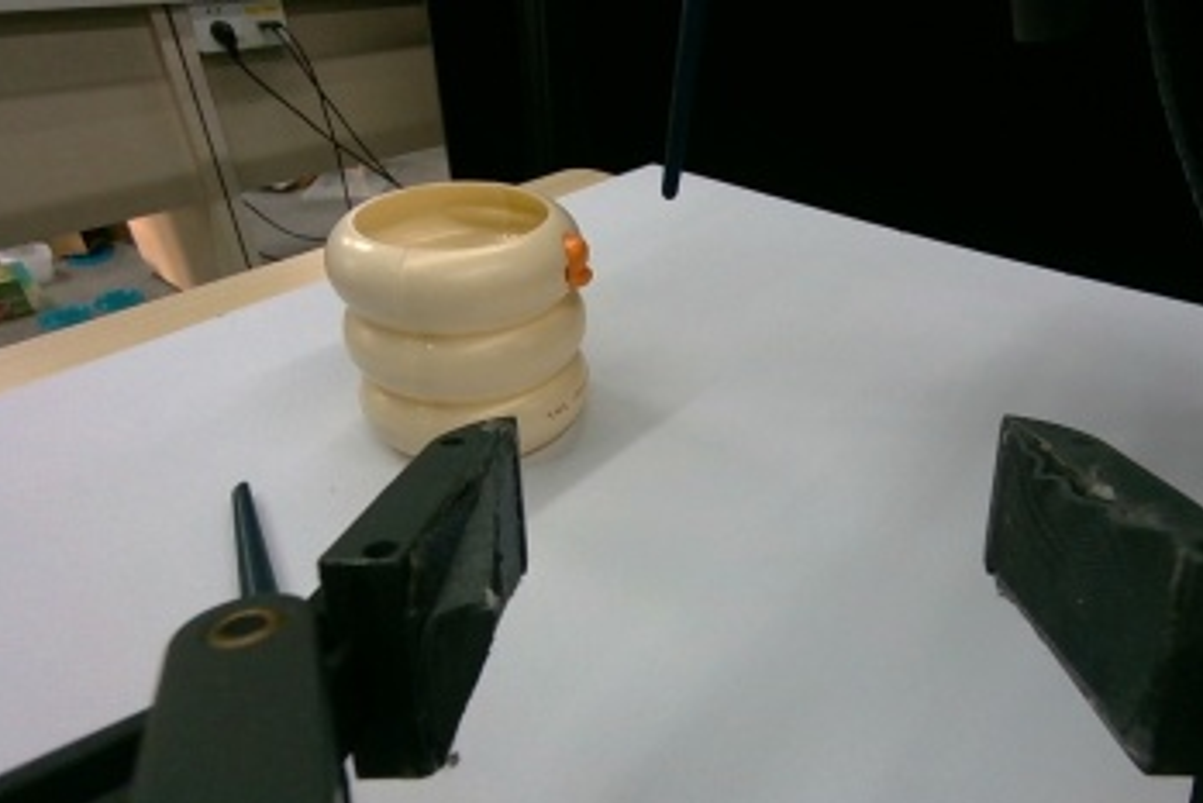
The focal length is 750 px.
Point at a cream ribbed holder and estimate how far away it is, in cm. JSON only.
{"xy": [460, 270], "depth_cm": 27.5}
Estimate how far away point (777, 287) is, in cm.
49.6
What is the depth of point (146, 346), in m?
0.400
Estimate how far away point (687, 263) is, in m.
0.522
